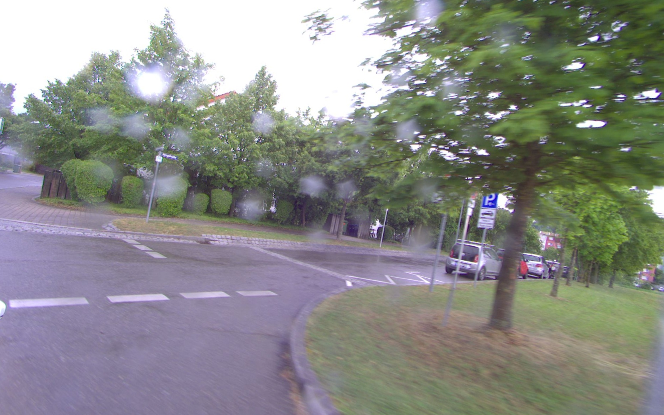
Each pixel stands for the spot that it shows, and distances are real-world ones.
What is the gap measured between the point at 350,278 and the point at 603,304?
10828 millimetres

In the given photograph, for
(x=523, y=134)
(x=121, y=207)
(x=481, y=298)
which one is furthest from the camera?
(x=121, y=207)

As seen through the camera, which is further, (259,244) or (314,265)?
(259,244)

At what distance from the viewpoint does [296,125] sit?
574 cm

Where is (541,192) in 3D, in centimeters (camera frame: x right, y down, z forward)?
(378, -26, 629)

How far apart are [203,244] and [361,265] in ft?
19.1

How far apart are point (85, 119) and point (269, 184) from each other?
12.2 m

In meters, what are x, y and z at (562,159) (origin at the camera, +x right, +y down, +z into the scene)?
(2.57, -0.52, 3.91)

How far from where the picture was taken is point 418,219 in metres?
23.5

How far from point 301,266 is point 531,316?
610 centimetres

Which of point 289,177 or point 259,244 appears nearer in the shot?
point 259,244

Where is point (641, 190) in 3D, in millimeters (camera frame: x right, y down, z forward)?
(3154, -164, 3548)

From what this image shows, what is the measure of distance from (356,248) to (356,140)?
13.7m

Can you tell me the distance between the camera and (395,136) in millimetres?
5202

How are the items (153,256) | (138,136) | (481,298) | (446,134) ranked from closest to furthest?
(446,134) < (153,256) < (481,298) < (138,136)

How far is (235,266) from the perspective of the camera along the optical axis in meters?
8.83

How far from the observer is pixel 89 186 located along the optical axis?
54.2 ft

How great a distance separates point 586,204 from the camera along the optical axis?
443 inches

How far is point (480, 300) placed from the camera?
8.71 m

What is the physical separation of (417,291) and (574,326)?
10.8 ft

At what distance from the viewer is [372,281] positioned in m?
10.0

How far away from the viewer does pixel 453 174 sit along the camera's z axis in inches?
187

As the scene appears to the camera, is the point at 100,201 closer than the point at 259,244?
No
